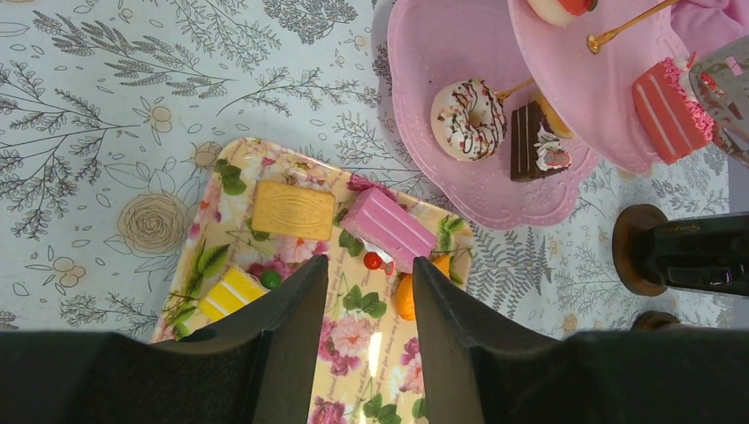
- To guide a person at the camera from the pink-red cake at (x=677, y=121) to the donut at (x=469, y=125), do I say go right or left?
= left
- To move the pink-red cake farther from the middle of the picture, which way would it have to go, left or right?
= right
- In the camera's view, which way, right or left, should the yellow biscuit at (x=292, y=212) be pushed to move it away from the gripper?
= left
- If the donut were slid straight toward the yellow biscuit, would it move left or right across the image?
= left
